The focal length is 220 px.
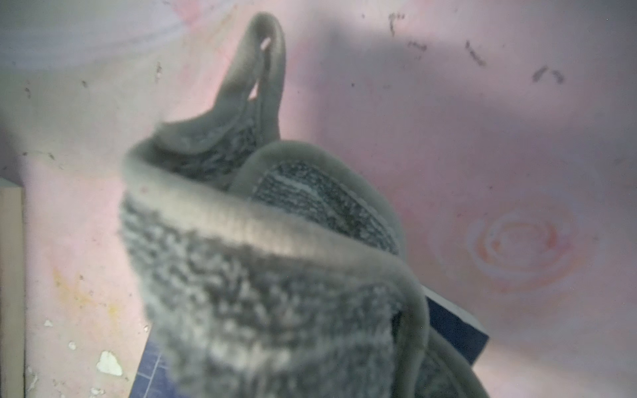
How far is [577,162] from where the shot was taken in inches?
3.19

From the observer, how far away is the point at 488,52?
0.082 metres

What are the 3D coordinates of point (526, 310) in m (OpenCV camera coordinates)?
(0.085, 0.041, 0.091)

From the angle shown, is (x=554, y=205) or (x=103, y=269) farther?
(x=103, y=269)

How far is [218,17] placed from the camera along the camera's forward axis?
4.01 inches

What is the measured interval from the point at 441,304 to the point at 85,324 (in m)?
0.221

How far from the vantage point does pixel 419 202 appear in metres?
0.094

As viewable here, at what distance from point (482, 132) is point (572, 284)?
6.5 cm

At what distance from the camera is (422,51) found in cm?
8.7

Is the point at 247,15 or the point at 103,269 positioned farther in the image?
the point at 103,269

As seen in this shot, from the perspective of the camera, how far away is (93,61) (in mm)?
119

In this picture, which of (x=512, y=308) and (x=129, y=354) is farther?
(x=129, y=354)

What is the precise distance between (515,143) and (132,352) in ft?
0.762

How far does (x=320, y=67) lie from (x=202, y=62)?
0.192ft

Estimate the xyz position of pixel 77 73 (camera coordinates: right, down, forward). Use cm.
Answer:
(-13.3, -6.6, 12.3)

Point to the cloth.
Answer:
(275, 275)

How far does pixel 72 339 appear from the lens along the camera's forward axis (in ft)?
0.509

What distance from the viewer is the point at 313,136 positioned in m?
0.100
